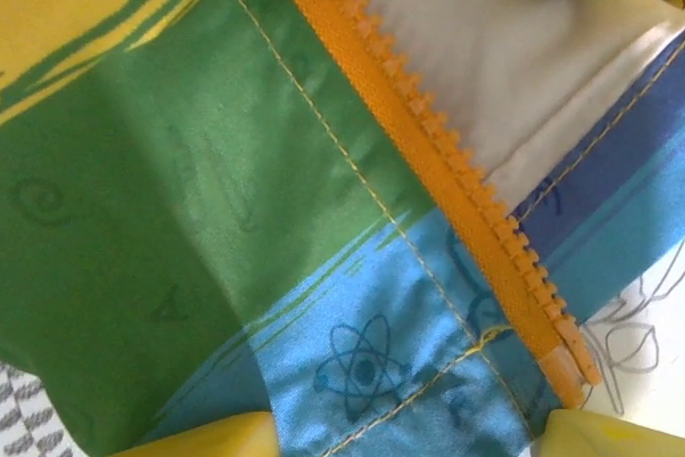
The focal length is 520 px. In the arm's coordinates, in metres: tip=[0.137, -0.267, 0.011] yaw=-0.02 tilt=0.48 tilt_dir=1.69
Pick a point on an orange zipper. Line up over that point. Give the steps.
Orange zipper: at (351, 32)
Where the gripper would land: (416, 434)
Gap right in the picture ≈ -0.008 m
Gap up in the picture ≈ 0.068 m
Picture right, in the arm's axes = (cos(yaw), sin(yaw)) = (cos(-0.02), sin(-0.02)) = (1.000, -0.020)
Picture up, in the arm's axes = (-sin(yaw), cos(yaw)) = (0.020, 1.000)
Move = gap right * picture right + gap up * picture up = -0.008 * (1.000, -0.020) + 0.068 * (0.020, 1.000) = (-0.007, 0.068) m
Goal = tip + move = (0.137, -0.267) + (-0.007, 0.068) = (0.130, -0.199) m
Distance to move = sqrt((-0.007)^2 + 0.068^2) = 0.068 m
Already lined up (within 0.02 m)? 0.068 >= 0.02, so no
